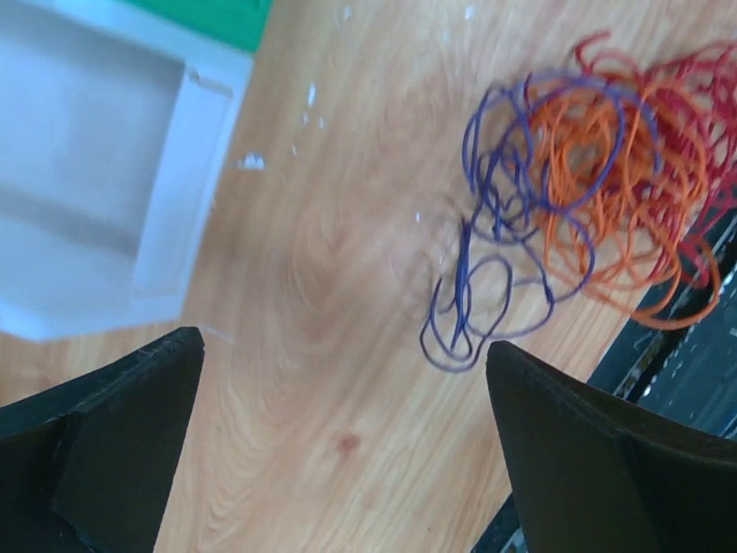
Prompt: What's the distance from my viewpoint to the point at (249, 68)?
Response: 7.7 inches

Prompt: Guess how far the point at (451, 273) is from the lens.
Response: 10.6 inches

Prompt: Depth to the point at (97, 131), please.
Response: 8.8 inches

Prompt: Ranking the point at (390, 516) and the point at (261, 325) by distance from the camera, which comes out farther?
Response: the point at (390, 516)

